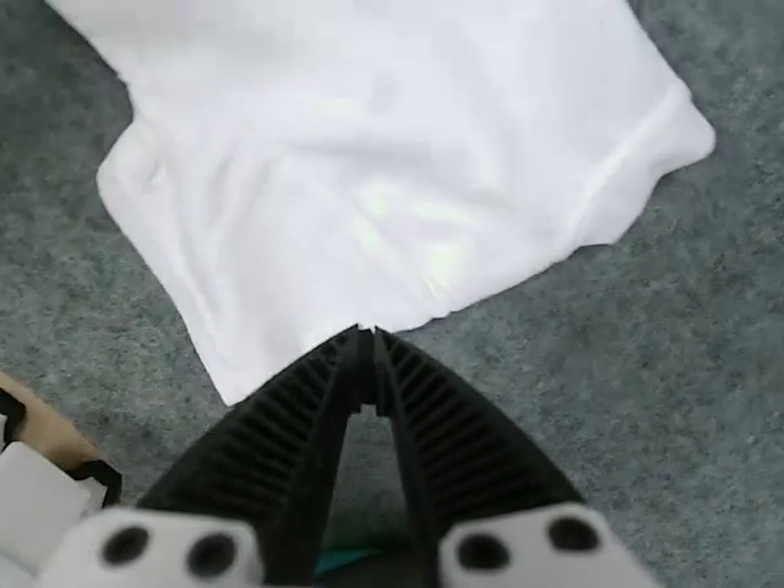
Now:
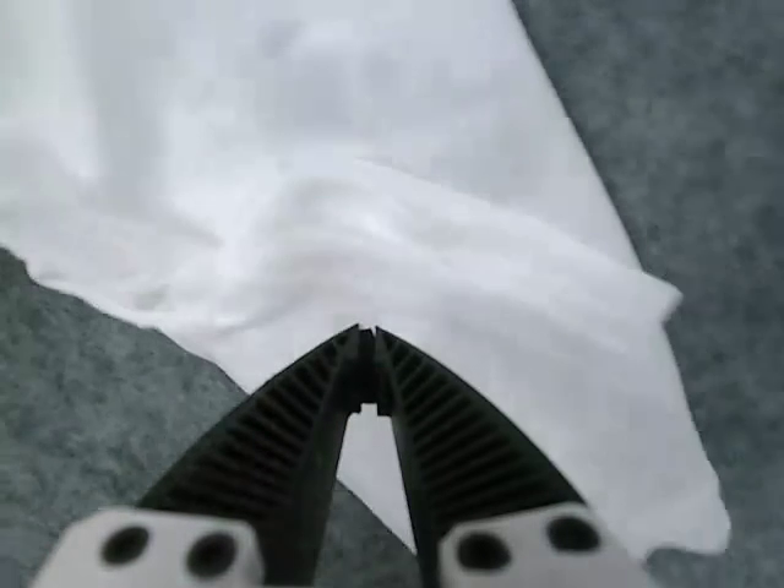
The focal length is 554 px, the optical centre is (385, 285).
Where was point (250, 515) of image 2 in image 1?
on the gripper
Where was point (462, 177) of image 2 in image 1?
out of view
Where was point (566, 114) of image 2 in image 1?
out of view
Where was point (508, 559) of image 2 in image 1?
on the gripper
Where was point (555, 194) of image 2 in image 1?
out of view
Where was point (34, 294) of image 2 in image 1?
[73, 42]
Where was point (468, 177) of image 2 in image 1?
out of view
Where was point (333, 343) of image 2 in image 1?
on the gripper
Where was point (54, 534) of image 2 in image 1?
[118, 323]
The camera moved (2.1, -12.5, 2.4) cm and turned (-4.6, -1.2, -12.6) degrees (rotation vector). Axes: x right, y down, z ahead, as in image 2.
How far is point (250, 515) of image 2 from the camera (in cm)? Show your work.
Same point in image 1: it moves with the camera, so can't triangulate
Estimated depth ≈ 8.2 cm
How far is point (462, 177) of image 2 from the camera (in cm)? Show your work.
Same point in image 1: out of view, so can't triangulate
Estimated depth ≈ 14.3 cm
